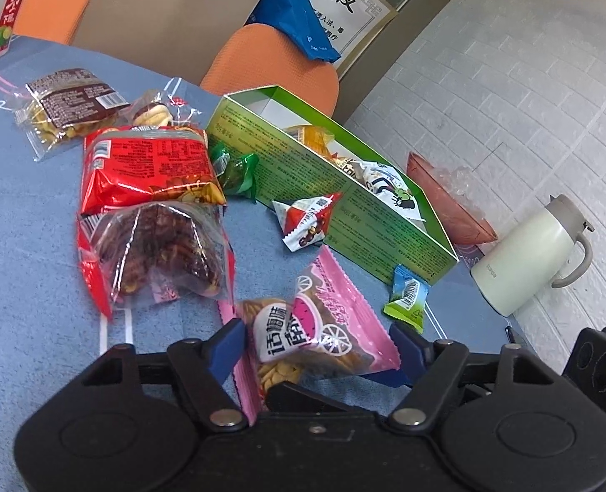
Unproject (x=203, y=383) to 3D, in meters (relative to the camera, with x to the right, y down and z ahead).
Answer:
(-0.026, 0.035, 0.071)

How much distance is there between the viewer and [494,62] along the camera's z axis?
0.65 metres

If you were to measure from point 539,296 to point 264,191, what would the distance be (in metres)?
0.59

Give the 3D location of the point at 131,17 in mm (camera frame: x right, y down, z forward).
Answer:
(-407, -532, 494)

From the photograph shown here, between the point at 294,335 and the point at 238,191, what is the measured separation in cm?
15.3

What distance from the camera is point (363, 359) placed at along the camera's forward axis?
12.9cm

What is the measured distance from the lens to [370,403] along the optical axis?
18.0 centimetres

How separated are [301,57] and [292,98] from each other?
368mm

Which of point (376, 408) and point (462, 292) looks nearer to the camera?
point (376, 408)

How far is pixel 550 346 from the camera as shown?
1.490 feet

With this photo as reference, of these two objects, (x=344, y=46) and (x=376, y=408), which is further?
(x=344, y=46)

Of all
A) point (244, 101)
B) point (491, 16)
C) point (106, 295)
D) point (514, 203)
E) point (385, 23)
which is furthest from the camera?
point (385, 23)

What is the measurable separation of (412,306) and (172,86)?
0.40 metres

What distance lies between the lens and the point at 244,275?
203 mm

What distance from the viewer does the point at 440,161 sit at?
0.78 meters

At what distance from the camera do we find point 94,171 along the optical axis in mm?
148

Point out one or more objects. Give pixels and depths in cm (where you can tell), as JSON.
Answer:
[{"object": "pink seed packet", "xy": [310, 335], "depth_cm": 12.8}, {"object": "clear-wrapped pastry", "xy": [151, 113]}]

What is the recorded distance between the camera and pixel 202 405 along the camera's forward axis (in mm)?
62
